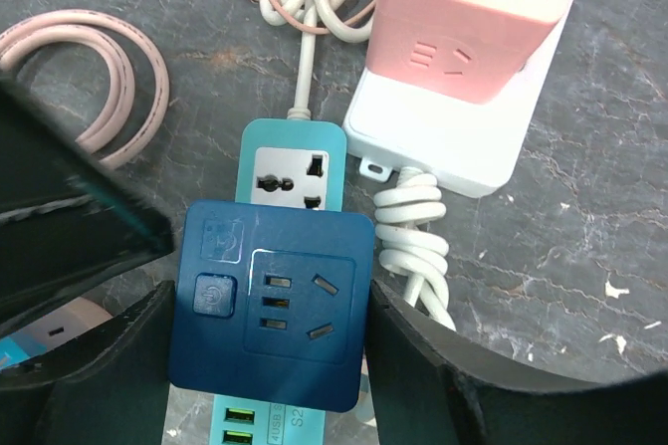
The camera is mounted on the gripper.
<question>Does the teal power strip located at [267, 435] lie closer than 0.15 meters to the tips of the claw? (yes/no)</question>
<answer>yes</answer>
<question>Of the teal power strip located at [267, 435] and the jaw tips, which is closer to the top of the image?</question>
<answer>the jaw tips</answer>
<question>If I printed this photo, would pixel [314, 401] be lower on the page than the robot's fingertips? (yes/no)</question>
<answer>yes</answer>
